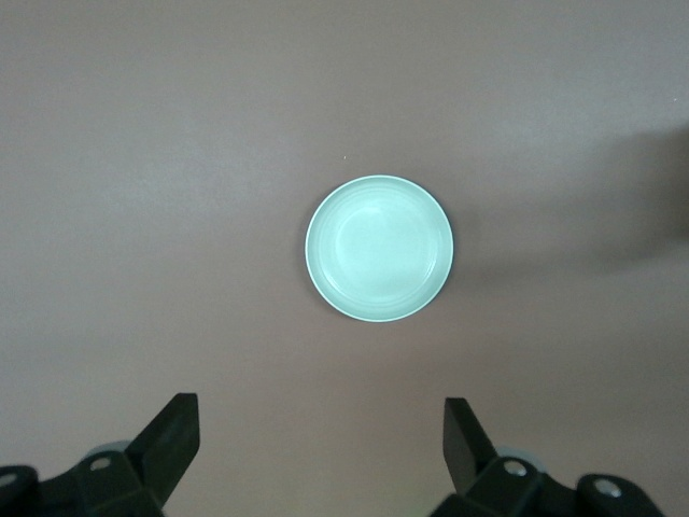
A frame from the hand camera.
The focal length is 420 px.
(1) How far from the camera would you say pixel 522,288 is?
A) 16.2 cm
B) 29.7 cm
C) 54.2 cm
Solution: C)
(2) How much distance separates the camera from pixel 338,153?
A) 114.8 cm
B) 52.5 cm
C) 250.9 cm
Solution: B)
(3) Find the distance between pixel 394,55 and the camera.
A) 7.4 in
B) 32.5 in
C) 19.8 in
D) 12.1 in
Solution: C)
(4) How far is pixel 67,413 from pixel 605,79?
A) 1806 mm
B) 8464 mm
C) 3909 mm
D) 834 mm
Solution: D)
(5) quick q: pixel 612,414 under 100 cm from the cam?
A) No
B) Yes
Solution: B)
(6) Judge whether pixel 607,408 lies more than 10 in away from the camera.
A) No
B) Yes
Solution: B)
